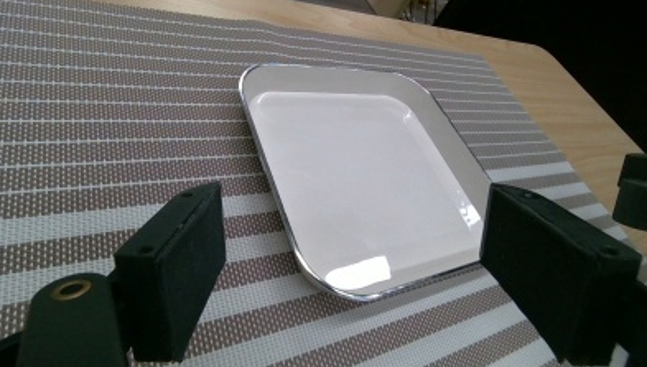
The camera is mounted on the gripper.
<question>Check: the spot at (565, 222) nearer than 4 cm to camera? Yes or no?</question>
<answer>No</answer>
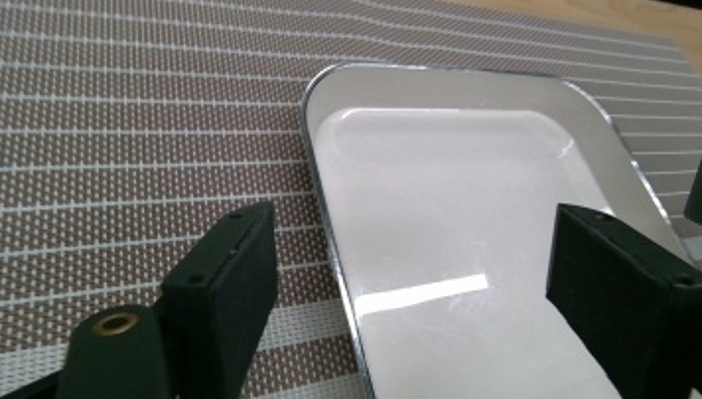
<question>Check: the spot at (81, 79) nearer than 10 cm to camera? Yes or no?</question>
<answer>No</answer>
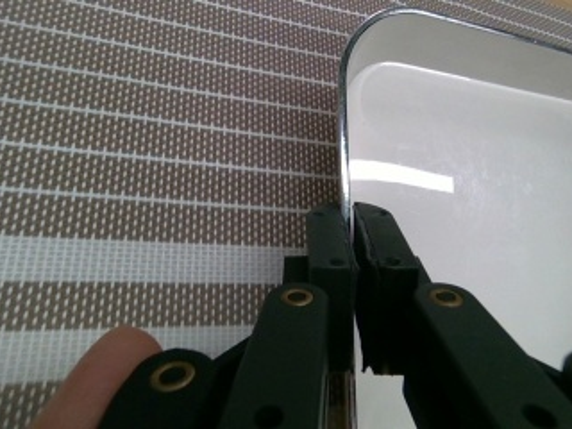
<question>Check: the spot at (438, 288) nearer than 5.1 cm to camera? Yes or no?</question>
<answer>No</answer>
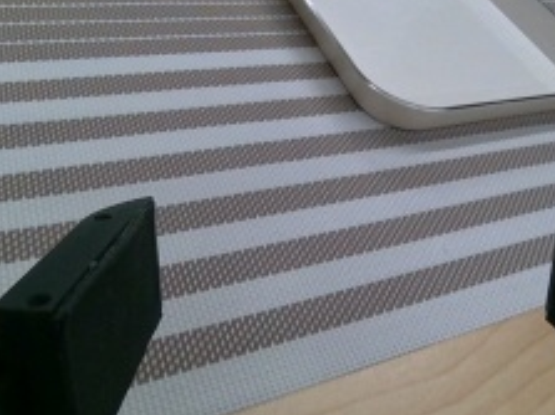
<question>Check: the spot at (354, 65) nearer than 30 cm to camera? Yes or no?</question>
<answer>Yes</answer>
